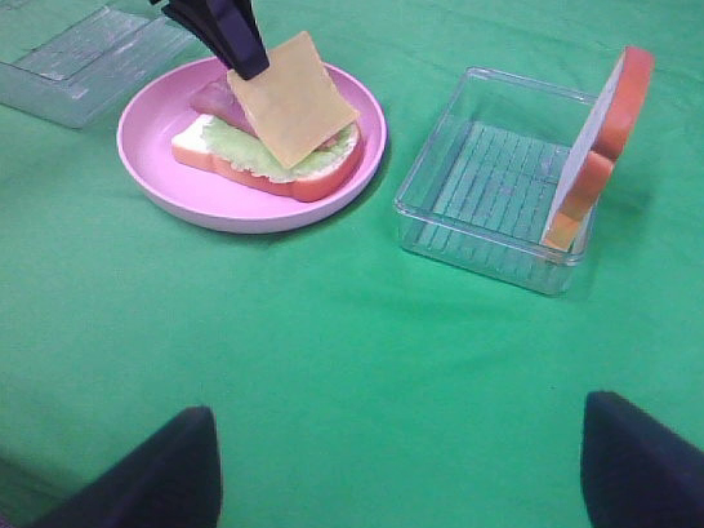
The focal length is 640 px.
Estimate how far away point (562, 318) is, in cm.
43.9
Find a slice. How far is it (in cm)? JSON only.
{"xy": [209, 145], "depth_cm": 49.6}
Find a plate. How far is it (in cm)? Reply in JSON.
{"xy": [204, 199], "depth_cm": 48.8}
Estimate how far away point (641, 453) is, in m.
0.10
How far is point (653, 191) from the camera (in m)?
0.53
